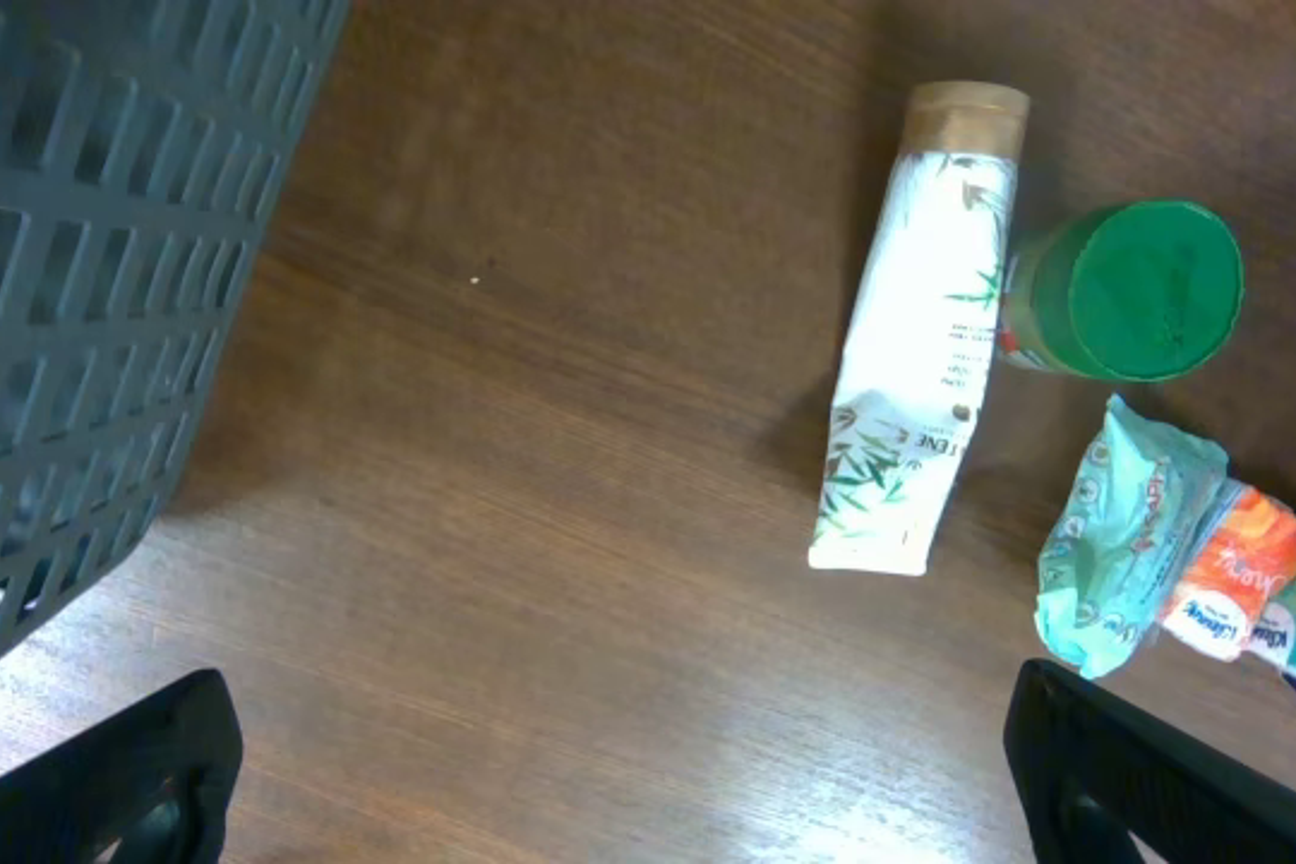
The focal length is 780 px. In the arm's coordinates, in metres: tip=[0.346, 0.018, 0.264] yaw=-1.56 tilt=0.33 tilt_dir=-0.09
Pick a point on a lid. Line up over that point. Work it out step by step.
Lid: pixel (1158, 284)
Where the gripper would land: (605, 433)
Error right in the picture ≈ 0.200 m
Error up in the picture ≈ 0.066 m
Picture right, in the arm's axes = (cos(yaw), sin(yaw)) = (cos(-1.56), sin(-1.56)) = (0.011, -1.000)
Picture up, in the arm's axes = (-sin(yaw), cos(yaw)) = (1.000, 0.011)
Move = error right × picture right + error up × picture up = 0.200 × (0.011, -1.000) + 0.066 × (1.000, 0.011) = (0.068, -0.199) m
New position = tip + move = (0.346, 0.018) + (0.068, -0.199) = (0.414, -0.181) m
Distance to move = √(0.068² + (-0.199)²) = 0.210 m
Already lined up (within 0.02 m)? 0.210 ≥ 0.02, so no
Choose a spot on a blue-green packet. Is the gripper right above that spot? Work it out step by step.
Blue-green packet: pixel (1150, 469)
Where the gripper would land: (605, 433)
Error right in the picture ≈ 0.237 m
Error up in the picture ≈ -0.010 m
Picture right, in the arm's axes = (cos(yaw), sin(yaw)) = (cos(-1.56), sin(-1.56)) = (0.011, -1.000)
Picture up, in the arm's axes = (-sin(yaw), cos(yaw)) = (1.000, 0.011)
Move = error right × picture right + error up × picture up = 0.237 × (0.011, -1.000) + (-0.010) × (1.000, 0.011) = (-0.007, -0.237) m
New position = tip + move = (0.346, 0.018) + (-0.007, -0.237) = (0.339, -0.219) m
Distance to move = √((-0.007)² + (-0.237)²) = 0.237 m
Lined up (within 0.02 m)? 0.237 ≥ 0.02, so no
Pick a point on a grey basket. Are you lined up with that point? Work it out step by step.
Grey basket: pixel (80, 123)
Where the gripper would land: (605, 433)
Error right in the picture ≈ -0.118 m
Error up in the picture ≈ 0.091 m
Picture right, in the arm's axes = (cos(yaw), sin(yaw)) = (cos(-1.56), sin(-1.56)) = (0.011, -1.000)
Picture up, in the arm's axes = (-sin(yaw), cos(yaw)) = (1.000, 0.011)
Move = error right × picture right + error up × picture up = -0.118 × (0.011, -1.000) + 0.091 × (1.000, 0.011) = (0.090, 0.119) m
New position = tip + move = (0.346, 0.018) + (0.090, 0.119) = (0.436, 0.137) m
Distance to move = √(0.090² + 0.119²) = 0.149 m
Lined up (within 0.02 m)? 0.149 ≥ 0.02, so no
